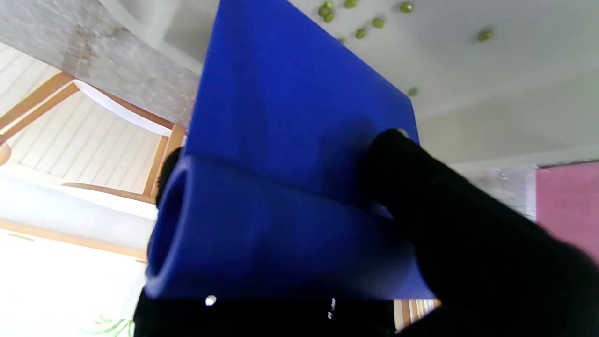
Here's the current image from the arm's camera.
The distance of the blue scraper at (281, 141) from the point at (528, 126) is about 14.6 cm.
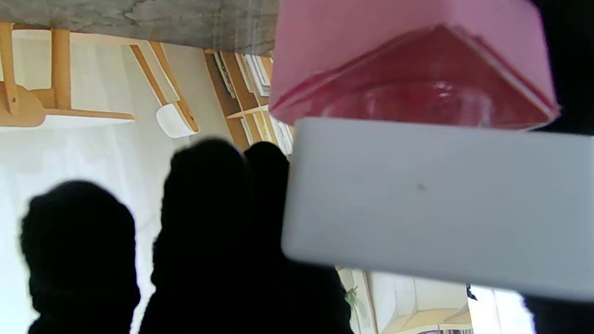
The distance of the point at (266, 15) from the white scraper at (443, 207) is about 43.5 cm.
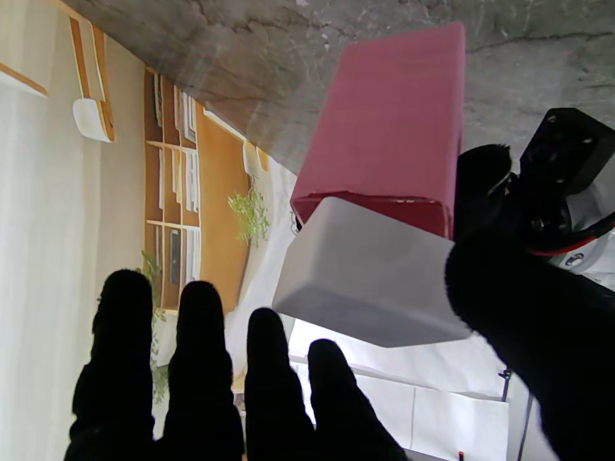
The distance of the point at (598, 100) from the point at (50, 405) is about 63.2 cm.
